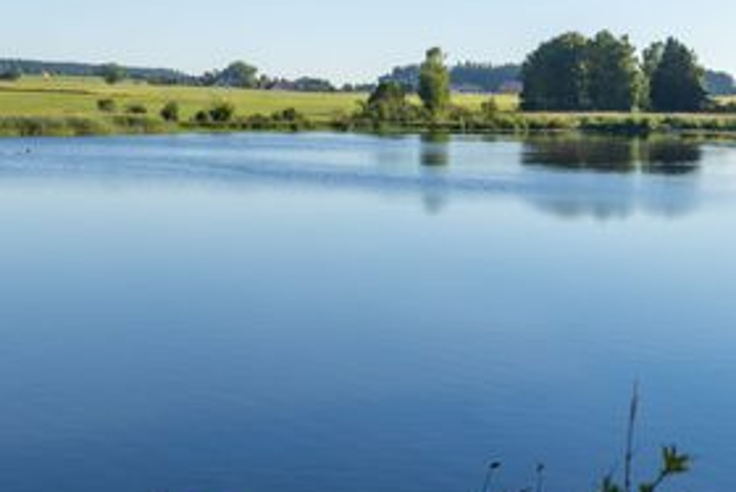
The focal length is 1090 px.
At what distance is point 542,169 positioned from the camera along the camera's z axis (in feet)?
183

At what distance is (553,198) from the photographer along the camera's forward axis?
40.8 metres

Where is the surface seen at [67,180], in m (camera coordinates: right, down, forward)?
(-12.02, -2.73, 45.95)

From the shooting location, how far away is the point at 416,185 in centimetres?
4603

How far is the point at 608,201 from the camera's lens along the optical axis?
3988 centimetres

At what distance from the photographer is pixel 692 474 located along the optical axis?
11154 millimetres

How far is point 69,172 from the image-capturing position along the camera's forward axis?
49914mm

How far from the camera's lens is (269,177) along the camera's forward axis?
161 feet

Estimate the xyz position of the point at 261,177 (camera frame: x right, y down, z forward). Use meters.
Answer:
(-4.60, -3.07, 49.09)

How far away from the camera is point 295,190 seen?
4326cm

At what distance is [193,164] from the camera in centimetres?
5642

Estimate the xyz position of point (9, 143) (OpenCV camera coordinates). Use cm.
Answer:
(-2206, -650, 7095)
